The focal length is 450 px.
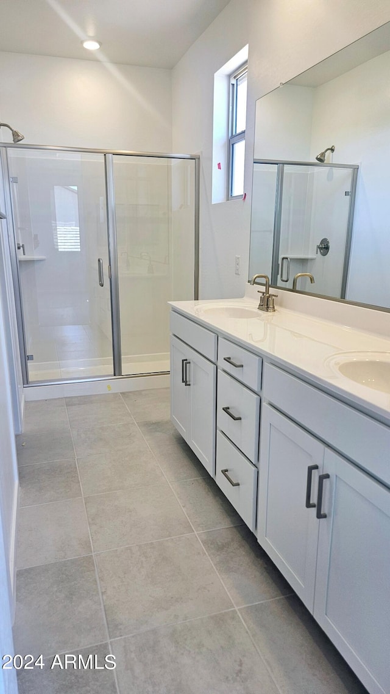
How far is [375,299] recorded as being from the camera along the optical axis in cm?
164

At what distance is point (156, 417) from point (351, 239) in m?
1.87

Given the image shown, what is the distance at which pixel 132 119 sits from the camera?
12.7 ft

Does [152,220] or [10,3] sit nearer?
[10,3]

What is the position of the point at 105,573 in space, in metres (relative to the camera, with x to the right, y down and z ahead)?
(-0.33, 0.83, 1.63)

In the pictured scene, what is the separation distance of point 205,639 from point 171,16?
339 cm

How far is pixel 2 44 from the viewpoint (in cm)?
330

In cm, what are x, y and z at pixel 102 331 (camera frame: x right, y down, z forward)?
(-82, -14, 391)

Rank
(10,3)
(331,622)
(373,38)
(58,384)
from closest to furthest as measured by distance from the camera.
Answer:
(331,622) → (373,38) → (10,3) → (58,384)

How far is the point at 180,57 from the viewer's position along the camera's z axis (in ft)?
11.7

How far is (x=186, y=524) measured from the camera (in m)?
1.92

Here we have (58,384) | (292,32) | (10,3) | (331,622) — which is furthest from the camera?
(58,384)

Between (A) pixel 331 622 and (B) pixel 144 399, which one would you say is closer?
(A) pixel 331 622

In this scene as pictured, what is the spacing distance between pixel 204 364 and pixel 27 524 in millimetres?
1040

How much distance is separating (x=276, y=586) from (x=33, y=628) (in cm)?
81

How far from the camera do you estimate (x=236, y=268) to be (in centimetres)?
290

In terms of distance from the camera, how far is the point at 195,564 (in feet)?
5.50

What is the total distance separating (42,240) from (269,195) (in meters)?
2.19

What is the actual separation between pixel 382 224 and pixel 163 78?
315cm

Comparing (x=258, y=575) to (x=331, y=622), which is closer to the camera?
(x=331, y=622)

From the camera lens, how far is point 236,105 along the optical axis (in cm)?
302

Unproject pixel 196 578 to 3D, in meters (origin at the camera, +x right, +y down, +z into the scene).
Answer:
(0.01, 0.83, 1.61)

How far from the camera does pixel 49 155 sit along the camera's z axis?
355 centimetres
